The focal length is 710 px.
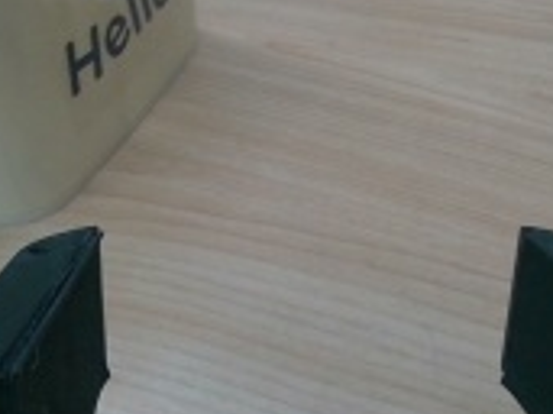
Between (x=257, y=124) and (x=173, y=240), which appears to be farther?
(x=257, y=124)

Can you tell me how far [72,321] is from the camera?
3.27 inches

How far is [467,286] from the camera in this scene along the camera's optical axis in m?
0.230

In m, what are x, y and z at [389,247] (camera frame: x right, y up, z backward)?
(0.038, -0.014, -0.242)

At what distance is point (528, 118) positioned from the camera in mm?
283

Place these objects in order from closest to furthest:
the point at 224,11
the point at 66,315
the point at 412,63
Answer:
the point at 66,315, the point at 412,63, the point at 224,11

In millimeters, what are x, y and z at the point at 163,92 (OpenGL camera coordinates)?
(-48, 49, -299)

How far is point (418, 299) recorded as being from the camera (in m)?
0.227

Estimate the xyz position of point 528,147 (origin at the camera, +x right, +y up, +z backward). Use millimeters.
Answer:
(95, 23, -272)

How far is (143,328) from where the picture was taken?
223mm

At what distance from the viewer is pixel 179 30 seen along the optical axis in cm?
29.8

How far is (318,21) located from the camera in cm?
33.3

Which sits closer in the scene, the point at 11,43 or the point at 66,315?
the point at 66,315

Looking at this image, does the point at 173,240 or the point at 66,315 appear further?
the point at 173,240

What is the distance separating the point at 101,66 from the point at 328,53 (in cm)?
11.0

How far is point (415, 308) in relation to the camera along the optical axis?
0.738 feet

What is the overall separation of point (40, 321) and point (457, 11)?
11.77 inches

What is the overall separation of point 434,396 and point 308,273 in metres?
0.057

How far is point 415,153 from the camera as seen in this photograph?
0.891 feet

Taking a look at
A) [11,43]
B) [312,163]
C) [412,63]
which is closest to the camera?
[11,43]

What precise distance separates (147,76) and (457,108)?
0.412 feet

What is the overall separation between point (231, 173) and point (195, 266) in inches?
1.79

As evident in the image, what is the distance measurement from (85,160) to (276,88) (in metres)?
0.088
